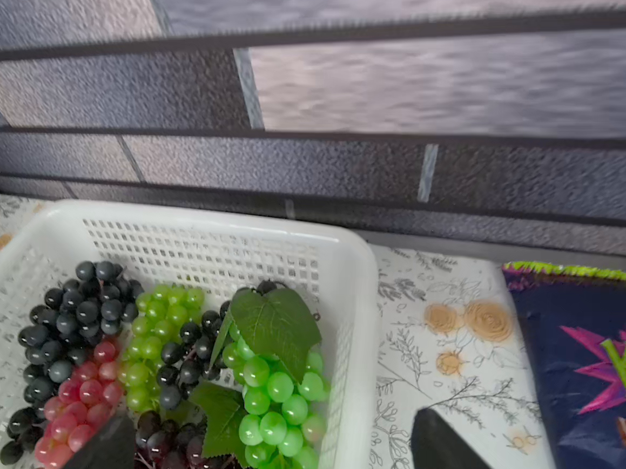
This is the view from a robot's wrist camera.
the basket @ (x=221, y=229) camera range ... 0.316 meters
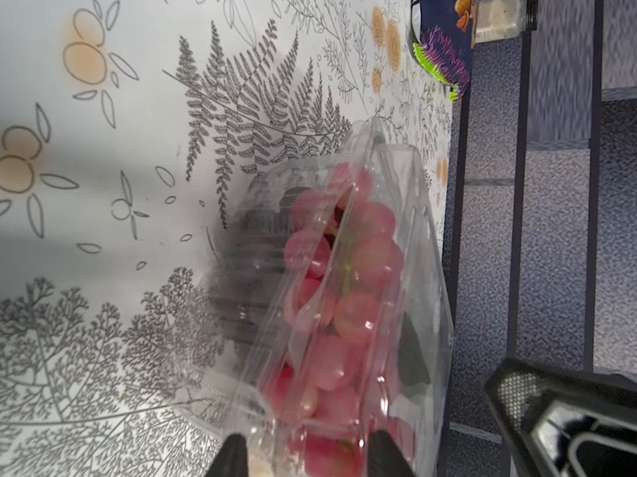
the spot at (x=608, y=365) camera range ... 0.543 meters
